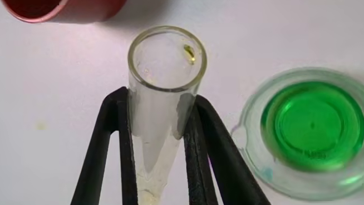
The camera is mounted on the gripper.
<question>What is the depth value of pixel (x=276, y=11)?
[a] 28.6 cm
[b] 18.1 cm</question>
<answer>a</answer>
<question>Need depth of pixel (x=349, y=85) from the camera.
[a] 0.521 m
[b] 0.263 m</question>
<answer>b</answer>
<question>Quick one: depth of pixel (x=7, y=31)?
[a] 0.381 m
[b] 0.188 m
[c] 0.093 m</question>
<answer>a</answer>
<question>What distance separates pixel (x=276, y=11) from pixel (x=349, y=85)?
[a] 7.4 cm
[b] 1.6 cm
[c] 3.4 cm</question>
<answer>a</answer>
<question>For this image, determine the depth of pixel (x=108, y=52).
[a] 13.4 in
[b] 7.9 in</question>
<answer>a</answer>
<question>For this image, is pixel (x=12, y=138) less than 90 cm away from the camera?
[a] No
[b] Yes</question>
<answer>b</answer>
